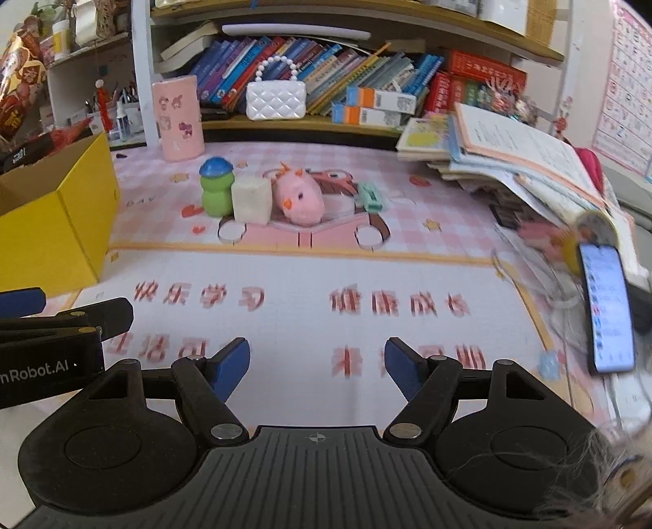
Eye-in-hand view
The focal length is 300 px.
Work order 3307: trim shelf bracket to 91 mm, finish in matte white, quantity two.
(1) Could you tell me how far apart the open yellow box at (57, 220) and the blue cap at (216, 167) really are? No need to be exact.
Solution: ~19 centimeters
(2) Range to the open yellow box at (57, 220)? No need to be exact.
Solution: ~21 centimeters
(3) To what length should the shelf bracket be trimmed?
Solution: 91 mm
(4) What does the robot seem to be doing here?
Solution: It seems to be getting ready to pick up or sort the small toys on the desk mat.
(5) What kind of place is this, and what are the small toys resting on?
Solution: A cluttered desk with a patterned mat
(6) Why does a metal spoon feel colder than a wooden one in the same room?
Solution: Metal conducts heat away from your hand faster than wood does.
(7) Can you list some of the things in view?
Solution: Yellow box, pink toy, white cube, green and blue toy, mint clip, pink cup, phone, books, white purse, papers
